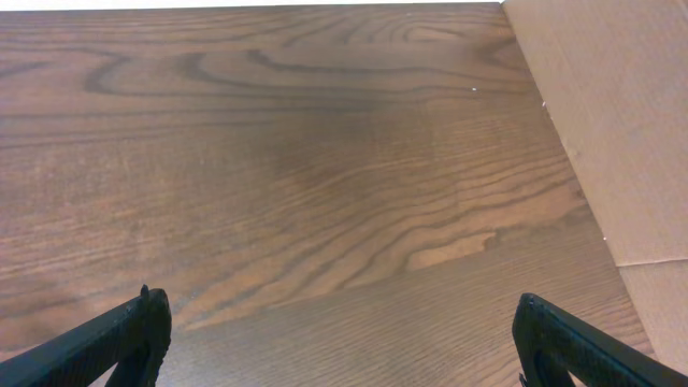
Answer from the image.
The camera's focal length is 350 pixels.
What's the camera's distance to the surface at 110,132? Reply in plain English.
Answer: It's 342 mm away.
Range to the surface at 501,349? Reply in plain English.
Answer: Depth: 372 mm.
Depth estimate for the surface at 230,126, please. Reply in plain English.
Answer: Roughly 374 mm from the viewpoint.
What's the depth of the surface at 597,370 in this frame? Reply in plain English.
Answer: Looks like 66 mm.
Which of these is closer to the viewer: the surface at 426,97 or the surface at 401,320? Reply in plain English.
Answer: Closer: the surface at 401,320
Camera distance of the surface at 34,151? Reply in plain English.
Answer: I'd say 321 mm.
